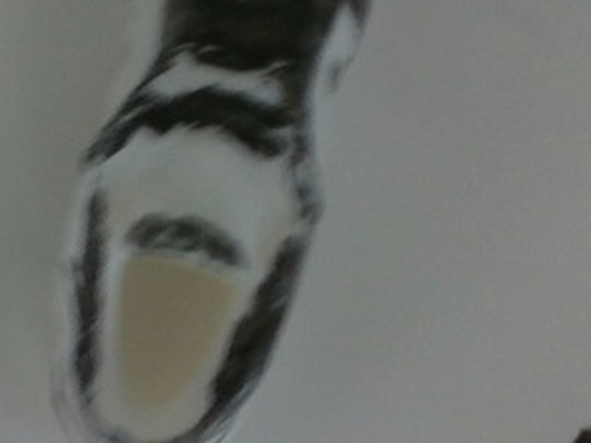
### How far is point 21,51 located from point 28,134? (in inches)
Looks like 0.8 in.

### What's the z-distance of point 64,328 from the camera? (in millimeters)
Roughly 218 mm.

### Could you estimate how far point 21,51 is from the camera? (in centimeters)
It's about 27.0 cm away.

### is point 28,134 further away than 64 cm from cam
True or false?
False

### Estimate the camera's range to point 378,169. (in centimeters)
27.4 cm or so.

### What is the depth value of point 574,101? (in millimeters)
Roughly 280 mm from the viewpoint.

